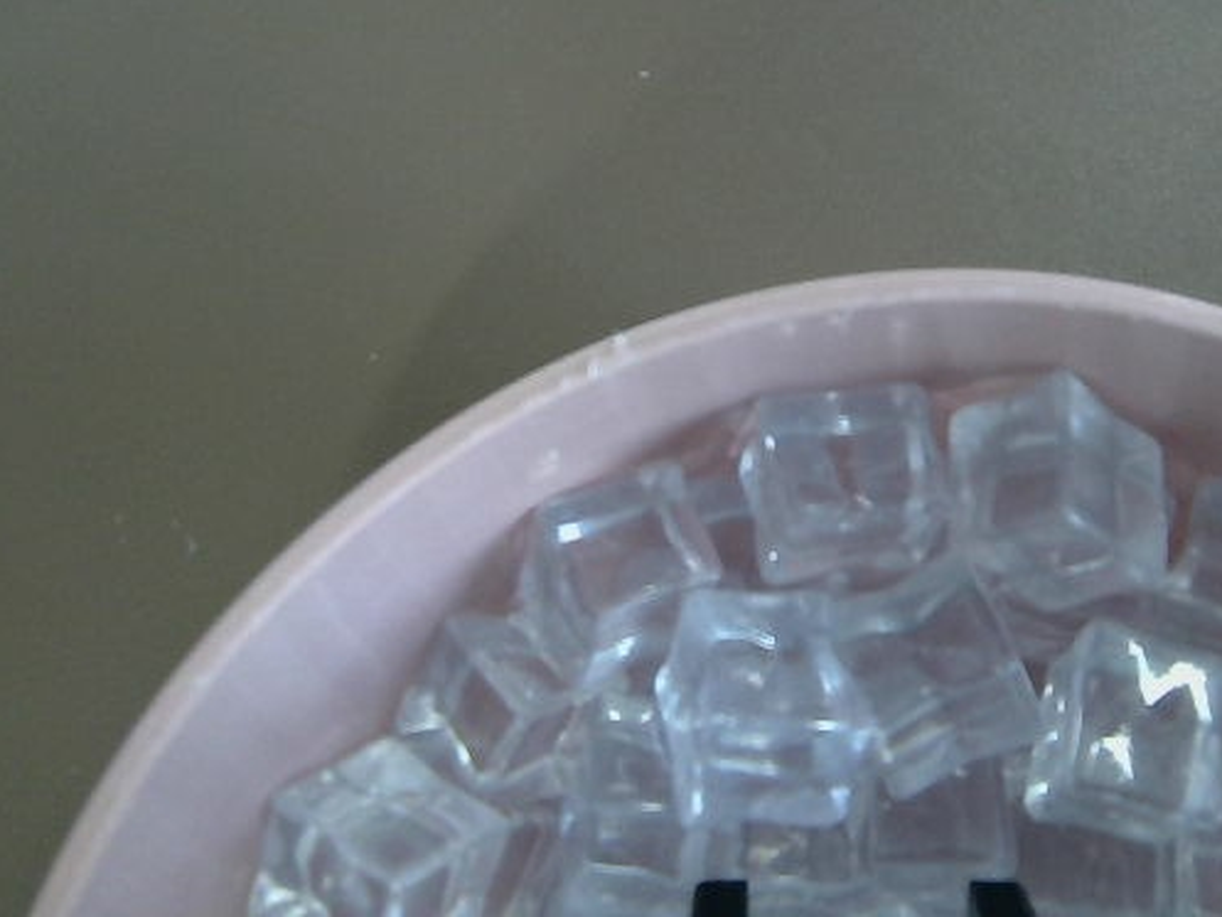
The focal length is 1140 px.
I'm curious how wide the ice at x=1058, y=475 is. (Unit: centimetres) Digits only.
2.7
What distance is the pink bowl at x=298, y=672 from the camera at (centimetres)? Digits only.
12.8
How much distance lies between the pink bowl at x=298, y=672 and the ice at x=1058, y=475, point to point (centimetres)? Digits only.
9.4
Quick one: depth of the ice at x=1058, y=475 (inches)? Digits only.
5.7
